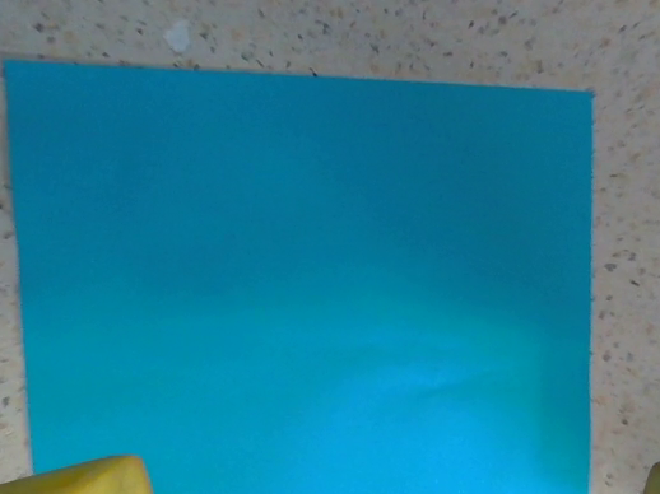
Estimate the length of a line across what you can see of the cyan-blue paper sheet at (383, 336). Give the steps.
True size ≈ 19.3 cm
Edges: (24, 336), (589, 336)
Apparent size = 589 - 24 = 565 px
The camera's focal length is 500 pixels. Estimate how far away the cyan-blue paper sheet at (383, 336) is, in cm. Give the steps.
Distance = focal length × true size / apparent size = 500 × 19.3 / 565 = 17.1 cm
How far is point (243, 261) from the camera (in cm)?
16.4
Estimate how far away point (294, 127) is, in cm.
16.4
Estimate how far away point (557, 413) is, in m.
0.187
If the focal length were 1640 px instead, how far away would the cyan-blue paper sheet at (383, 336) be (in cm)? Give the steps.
Distance = focal length × true size / apparent size = 1640 × 19.3 / 565 = 56.0 cm
